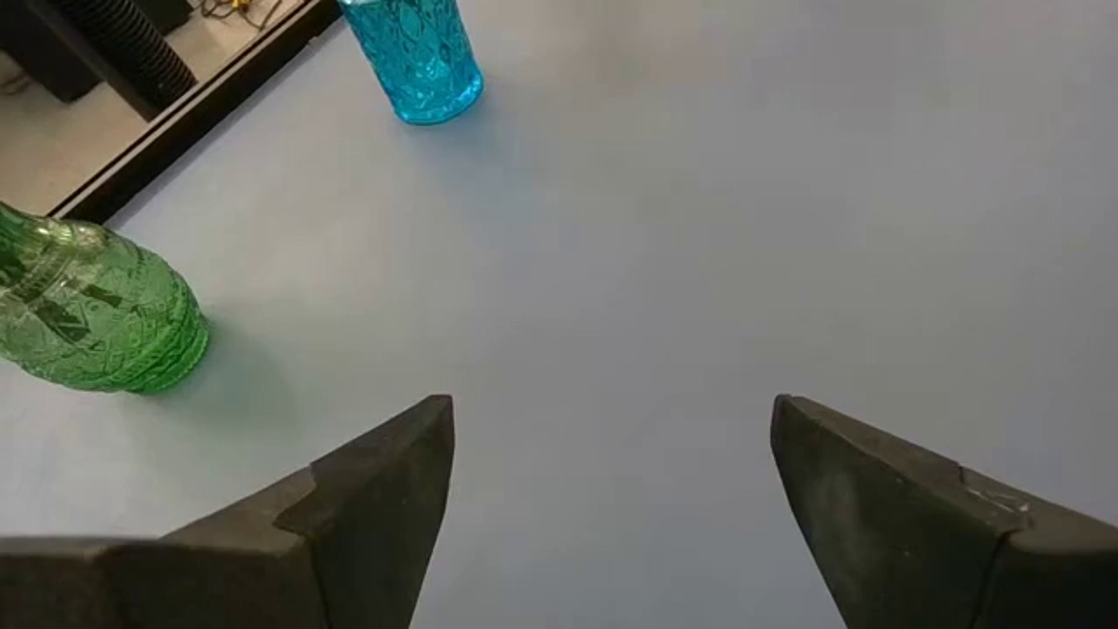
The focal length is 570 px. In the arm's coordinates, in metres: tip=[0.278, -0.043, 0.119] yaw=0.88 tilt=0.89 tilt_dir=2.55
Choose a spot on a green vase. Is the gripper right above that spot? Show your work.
Green vase: pixel (102, 324)
Going straight down, the gripper lands at: (632, 537)
Gap right in the image ≈ -0.226 m
Gap up in the image ≈ 0.085 m
Image right, in the arm's axes = (cos(yaw), sin(yaw)) = (cos(0.88), sin(0.88)) = (0.637, 0.771)
Image up, in the arm's axes = (-sin(yaw), cos(yaw)) = (-0.771, 0.637)
Move = gap right × image right + gap up × image up = -0.226 × (0.637, 0.771) + 0.085 × (-0.771, 0.637) = (-0.209, -0.120) m
New position = tip + move = (0.278, -0.043) + (-0.209, -0.120) = (0.069, -0.163) m
Length of the move = √((-0.209)² + (-0.120)²) = 0.241 m
Lined up (within 0.02 m)? 0.241 ≥ 0.02, so no
